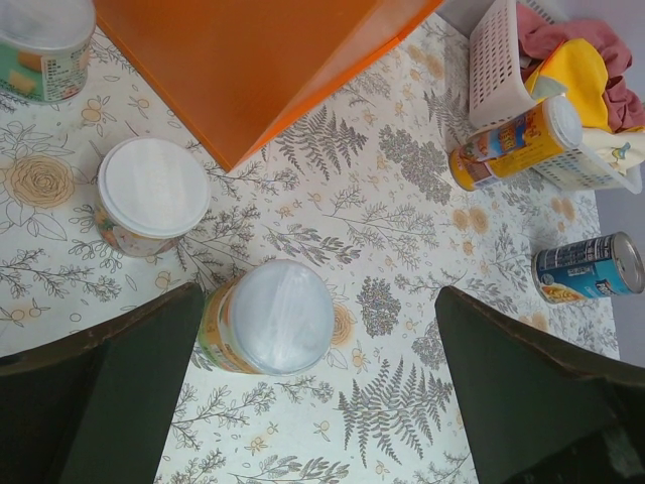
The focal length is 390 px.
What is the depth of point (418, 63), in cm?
55.8
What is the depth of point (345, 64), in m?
0.369
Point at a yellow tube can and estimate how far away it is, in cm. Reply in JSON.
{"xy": [514, 141], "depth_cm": 45.9}
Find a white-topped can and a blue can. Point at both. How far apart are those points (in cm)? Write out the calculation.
White-topped can: at (272, 316), depth ≈ 24.8 cm
Blue can: at (590, 267), depth ≈ 51.8 cm
Offset across the image ≈ 38.8 cm
Depth offset = 51.8 − 24.8 = 27.0 cm
Distance = √(offset across the image² + depth offset²) = √(38.8² + 27.0²) = 47.3 cm
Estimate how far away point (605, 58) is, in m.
0.620
